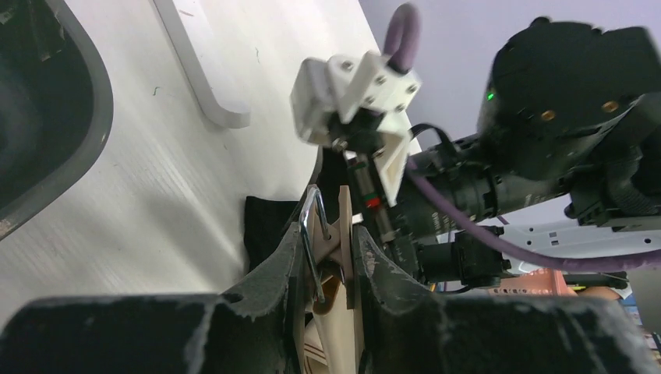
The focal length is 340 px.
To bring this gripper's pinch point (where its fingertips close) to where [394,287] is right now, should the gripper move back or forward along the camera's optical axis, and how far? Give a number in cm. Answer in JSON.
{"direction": "back", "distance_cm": 7.0}

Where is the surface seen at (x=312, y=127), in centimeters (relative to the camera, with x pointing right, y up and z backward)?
(-1.1, 2.7, -15.1)

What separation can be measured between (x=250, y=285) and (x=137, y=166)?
0.630ft

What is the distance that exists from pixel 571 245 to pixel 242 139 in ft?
1.319

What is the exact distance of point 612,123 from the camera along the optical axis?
0.134m

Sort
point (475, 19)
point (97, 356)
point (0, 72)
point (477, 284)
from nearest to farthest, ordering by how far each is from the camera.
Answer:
point (97, 356)
point (0, 72)
point (477, 284)
point (475, 19)

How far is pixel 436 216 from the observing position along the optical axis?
208 millimetres

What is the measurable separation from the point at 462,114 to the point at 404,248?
615 mm

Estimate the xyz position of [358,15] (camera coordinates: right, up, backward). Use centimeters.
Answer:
(4.1, 31.5, -61.2)

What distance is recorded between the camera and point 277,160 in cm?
34.6

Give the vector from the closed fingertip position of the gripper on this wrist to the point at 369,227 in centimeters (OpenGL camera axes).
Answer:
(2.0, -0.3, -3.5)

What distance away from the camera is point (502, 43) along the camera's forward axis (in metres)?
0.630

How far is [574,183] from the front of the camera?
8.16 inches

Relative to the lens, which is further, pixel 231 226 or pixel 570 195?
pixel 231 226

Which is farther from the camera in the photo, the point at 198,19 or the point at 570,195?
the point at 198,19

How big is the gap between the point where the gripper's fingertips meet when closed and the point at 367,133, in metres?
0.046

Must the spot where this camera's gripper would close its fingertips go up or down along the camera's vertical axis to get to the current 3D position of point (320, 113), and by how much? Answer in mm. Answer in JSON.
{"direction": "up", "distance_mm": 51}

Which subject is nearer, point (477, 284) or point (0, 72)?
point (0, 72)

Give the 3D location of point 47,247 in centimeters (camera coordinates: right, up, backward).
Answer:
(-15.6, -3.2, -18.0)

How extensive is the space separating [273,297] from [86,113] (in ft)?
0.482

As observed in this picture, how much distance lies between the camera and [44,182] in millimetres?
136

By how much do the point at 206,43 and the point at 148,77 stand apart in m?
0.058

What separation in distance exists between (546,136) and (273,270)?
12.6 cm

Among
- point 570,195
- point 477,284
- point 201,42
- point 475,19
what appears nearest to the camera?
point 570,195

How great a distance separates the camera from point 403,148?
168mm

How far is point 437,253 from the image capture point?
1.744 feet

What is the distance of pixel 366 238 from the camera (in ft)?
0.392
